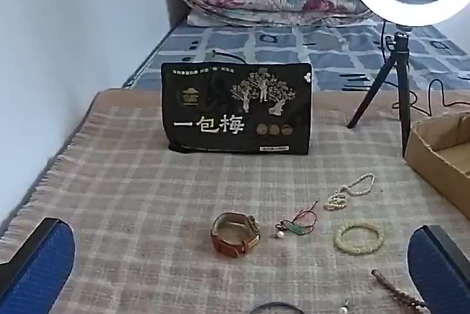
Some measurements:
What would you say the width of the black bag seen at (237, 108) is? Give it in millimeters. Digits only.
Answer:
146
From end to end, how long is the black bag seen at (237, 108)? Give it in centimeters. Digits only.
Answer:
23.7
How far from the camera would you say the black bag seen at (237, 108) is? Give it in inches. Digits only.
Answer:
25.3
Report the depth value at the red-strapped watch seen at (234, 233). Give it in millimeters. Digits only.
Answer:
490
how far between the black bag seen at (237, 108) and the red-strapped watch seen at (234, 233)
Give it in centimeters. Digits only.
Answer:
21.9
